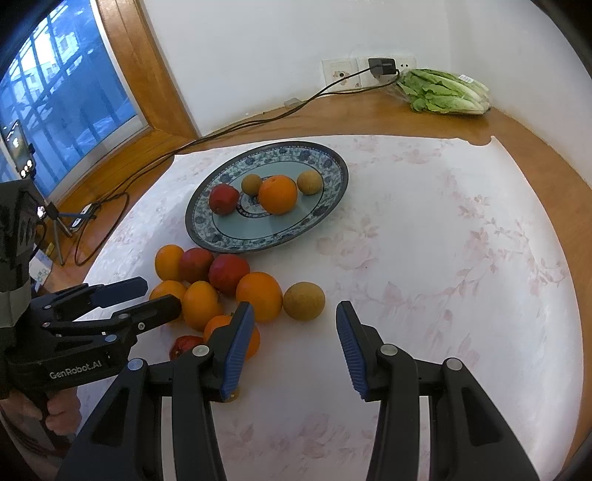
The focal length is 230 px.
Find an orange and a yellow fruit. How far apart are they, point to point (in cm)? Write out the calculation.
Orange: pixel (278, 192), depth ≈ 19.0 cm
Yellow fruit: pixel (305, 298), depth ≈ 13.7 cm
Difference across the image ≈ 8.0 cm
Depth difference = 19.0 - 13.7 = 5.3 cm
Straight-line distance = √(difference across the image² + depth difference²) = √(8.0² + 5.3²) = 9.6 cm
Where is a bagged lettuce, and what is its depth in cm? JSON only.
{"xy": [434, 91], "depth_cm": 29.5}
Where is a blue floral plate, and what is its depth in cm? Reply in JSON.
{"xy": [249, 229], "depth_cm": 20.8}
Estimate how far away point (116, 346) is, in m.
0.08
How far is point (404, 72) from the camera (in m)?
0.33
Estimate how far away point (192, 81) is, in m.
0.37
